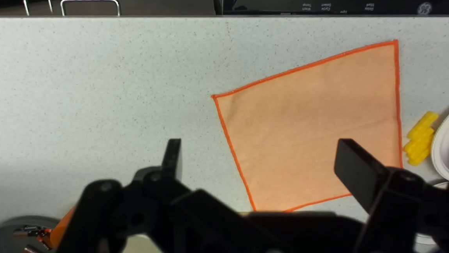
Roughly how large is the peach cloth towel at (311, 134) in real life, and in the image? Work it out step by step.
Actual size: about 27.9 cm
Endpoints: (234, 159), (399, 107)
Apparent size = sqrt((399 - 234)^2 + (159 - 107)^2) = 173 px
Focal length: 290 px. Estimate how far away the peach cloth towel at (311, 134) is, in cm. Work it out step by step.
Distance from the camera = focal length * actual size / apparent size = 290 * 27.9 / 173 = 46.8 cm
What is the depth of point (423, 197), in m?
0.108
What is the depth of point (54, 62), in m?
0.445
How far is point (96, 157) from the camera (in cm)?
52.4
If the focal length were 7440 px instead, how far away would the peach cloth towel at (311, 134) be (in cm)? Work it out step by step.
Distance from the camera = focal length * actual size / apparent size = 7440 * 27.9 / 173 = 1199.9 cm
